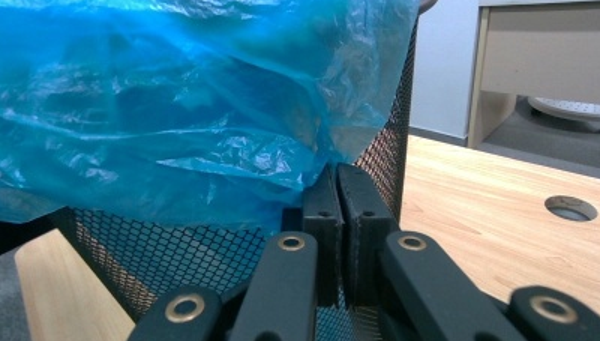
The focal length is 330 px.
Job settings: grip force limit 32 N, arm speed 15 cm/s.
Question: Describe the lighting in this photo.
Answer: The scene is evenly lit and fairly bright, with shiny highlights on the plastic.

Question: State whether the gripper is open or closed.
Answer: The gripper looks closed, with its fingers pressed together.

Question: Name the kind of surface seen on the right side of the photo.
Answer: Light wooden tabletop

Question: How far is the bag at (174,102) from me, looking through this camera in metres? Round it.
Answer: Around 0.09 metres.

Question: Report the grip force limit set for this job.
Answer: The grip force limit is 32 N.

